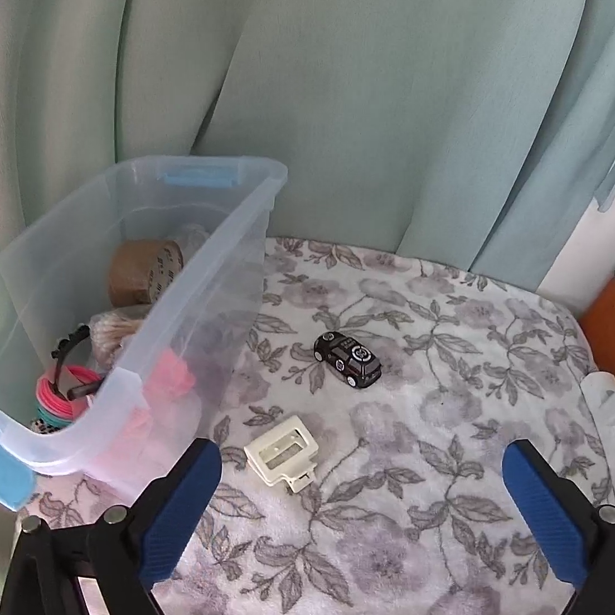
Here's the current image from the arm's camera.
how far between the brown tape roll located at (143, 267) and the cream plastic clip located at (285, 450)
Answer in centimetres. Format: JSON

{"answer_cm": 22.7}

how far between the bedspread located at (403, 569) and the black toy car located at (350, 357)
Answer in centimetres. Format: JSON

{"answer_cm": 19.4}

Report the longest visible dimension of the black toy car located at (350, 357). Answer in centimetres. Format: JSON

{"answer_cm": 7.2}

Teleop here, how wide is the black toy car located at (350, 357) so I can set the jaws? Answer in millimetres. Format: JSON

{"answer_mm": 35}

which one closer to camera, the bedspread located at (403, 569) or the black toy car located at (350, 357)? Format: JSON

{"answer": "bedspread"}

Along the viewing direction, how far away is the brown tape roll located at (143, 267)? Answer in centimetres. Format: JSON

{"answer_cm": 28.7}

